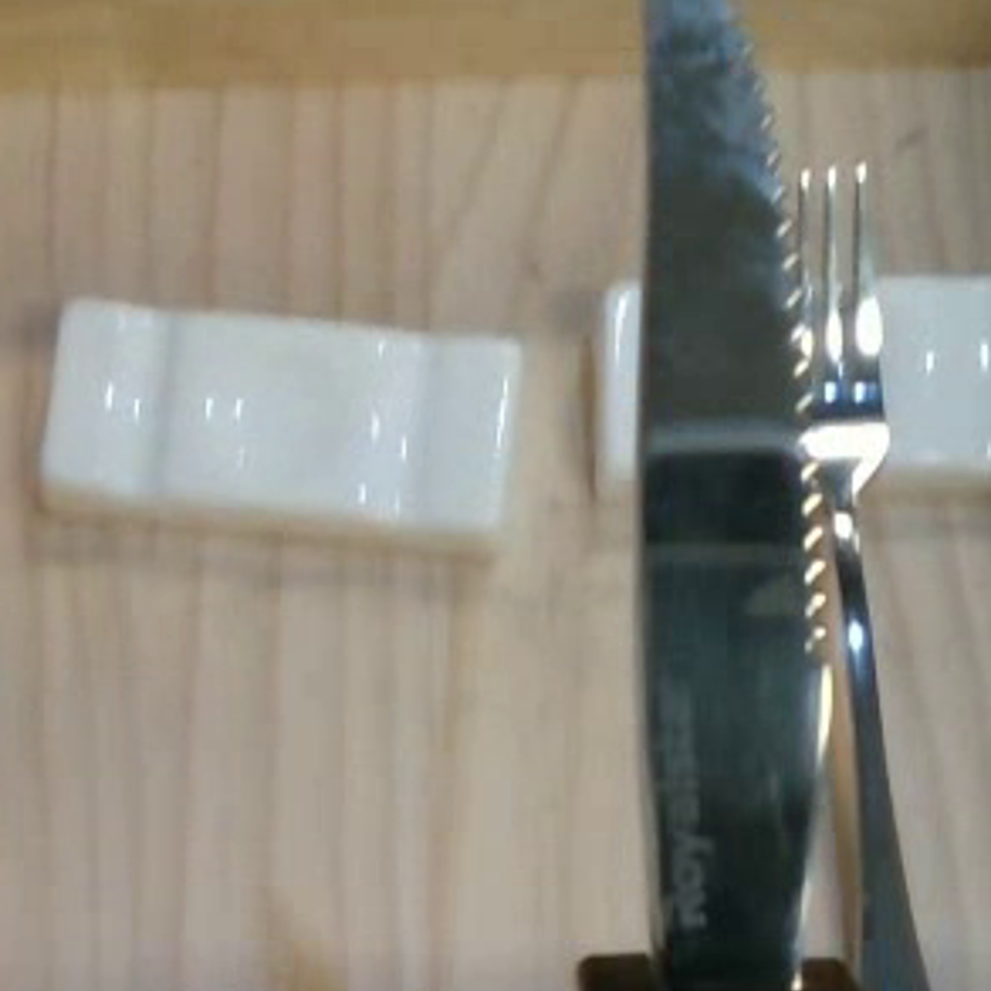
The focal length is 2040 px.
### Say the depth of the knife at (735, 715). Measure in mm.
Its depth is about 166mm.

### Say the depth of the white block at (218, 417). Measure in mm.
Its depth is about 451mm.

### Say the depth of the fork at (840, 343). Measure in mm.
Its depth is about 437mm.

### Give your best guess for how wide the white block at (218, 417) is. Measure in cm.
Around 4.6cm, I'd say.

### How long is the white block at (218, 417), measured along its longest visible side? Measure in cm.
Roughly 10.2cm at its longest.

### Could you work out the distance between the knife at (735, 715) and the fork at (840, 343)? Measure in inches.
Just about 11.5in.

